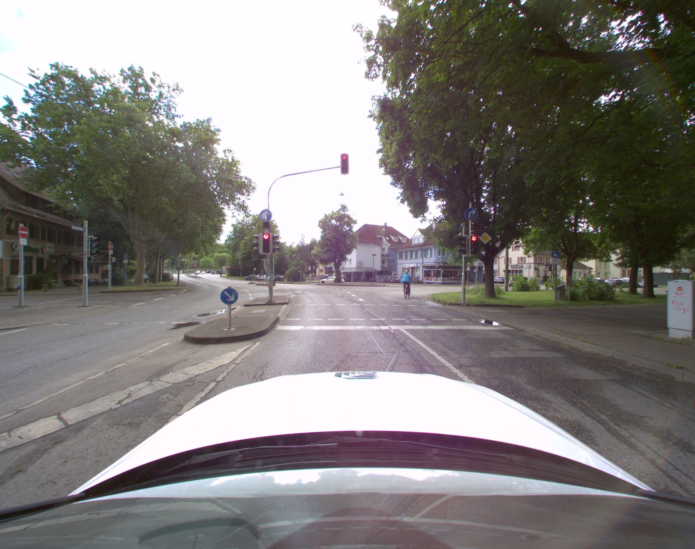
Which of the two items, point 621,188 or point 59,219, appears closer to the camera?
point 621,188

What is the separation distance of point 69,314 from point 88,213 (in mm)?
23534

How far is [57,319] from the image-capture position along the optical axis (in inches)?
350

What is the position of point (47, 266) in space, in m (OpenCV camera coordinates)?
(-29.69, -0.67, 25.28)

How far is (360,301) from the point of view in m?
14.0

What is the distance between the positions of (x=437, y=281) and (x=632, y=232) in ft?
90.4

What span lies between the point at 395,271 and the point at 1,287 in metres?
51.1

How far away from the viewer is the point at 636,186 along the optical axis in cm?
994

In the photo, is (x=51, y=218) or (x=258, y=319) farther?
(x=51, y=218)

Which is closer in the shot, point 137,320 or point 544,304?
point 137,320

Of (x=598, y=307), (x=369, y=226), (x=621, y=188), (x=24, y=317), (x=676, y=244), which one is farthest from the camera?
(x=369, y=226)

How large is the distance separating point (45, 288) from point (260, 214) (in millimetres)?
26153

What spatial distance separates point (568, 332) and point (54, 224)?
132 ft

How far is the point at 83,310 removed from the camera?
1150 cm

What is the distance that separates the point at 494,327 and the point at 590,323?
3529 millimetres

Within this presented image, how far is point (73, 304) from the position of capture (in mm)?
14332

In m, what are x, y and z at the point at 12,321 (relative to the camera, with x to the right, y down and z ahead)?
(-11.38, 1.59, 8.70)

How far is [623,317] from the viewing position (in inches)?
391

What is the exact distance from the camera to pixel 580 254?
25.9 meters

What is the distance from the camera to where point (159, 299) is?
16.7 meters

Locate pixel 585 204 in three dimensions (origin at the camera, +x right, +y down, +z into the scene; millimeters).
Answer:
(18180, -5276, 20295)

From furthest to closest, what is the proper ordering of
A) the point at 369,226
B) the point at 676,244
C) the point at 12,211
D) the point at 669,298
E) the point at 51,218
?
the point at 369,226
the point at 51,218
the point at 12,211
the point at 676,244
the point at 669,298

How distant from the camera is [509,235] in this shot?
1429 cm
